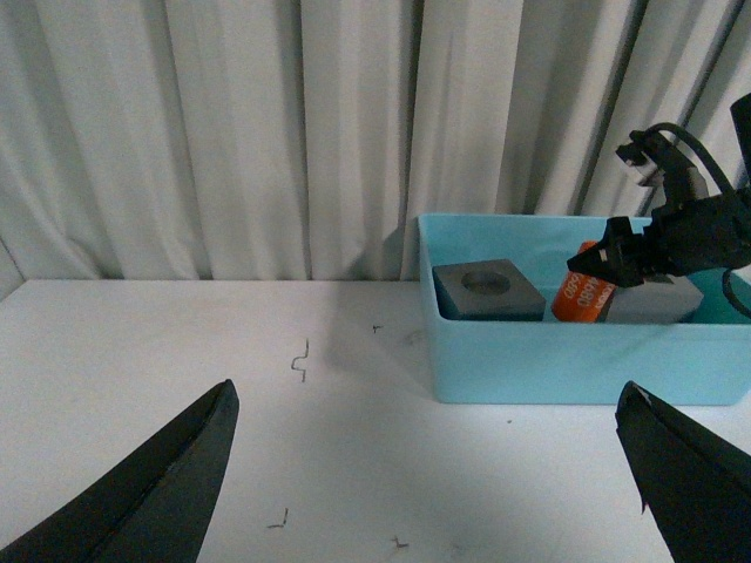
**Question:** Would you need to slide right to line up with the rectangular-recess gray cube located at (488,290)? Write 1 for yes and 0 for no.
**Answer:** 1

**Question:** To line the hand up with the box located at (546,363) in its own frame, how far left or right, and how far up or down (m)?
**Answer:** right: 0.144 and down: 0.196

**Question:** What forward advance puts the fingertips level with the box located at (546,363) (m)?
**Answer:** 0.249

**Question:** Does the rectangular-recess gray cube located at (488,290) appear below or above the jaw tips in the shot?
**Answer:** above

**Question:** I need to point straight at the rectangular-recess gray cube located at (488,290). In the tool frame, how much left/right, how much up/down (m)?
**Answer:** right: 0.108 and down: 0.172

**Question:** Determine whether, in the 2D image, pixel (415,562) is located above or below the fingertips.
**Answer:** below

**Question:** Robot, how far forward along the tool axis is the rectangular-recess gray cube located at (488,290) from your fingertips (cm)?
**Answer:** 33.6

